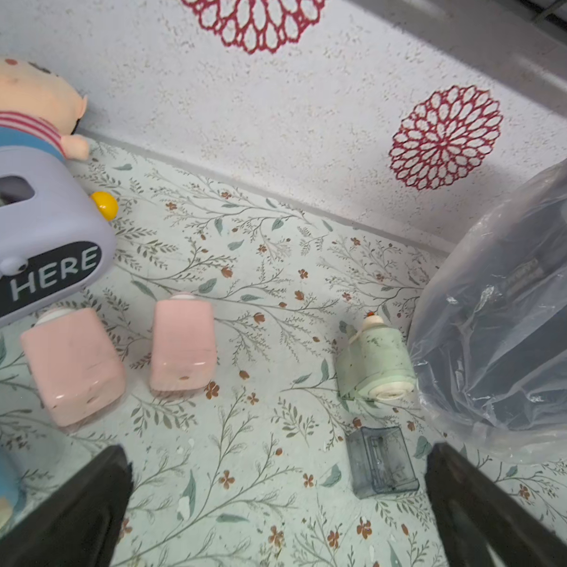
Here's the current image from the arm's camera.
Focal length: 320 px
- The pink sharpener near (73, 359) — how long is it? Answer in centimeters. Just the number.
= 8.1
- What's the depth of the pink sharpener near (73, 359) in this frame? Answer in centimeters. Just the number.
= 23.0
